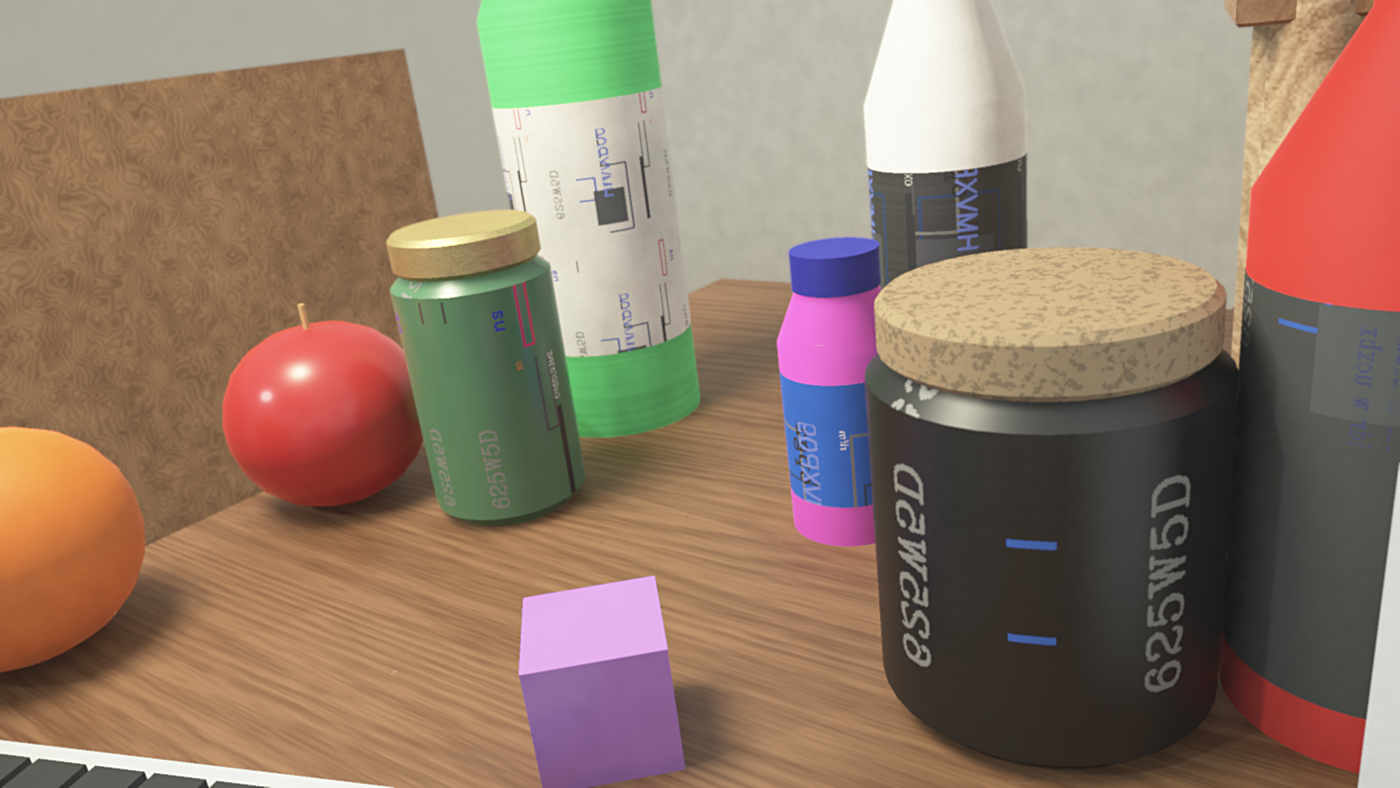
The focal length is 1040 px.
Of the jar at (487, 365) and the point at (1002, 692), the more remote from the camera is the jar at (487, 365).
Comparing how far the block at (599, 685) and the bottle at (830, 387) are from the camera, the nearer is the block.
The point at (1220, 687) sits 27 cm from the camera.
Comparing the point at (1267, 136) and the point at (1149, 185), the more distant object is the point at (1149, 185).
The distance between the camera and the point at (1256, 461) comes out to 24 cm.
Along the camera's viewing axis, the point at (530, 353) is 39 cm out.
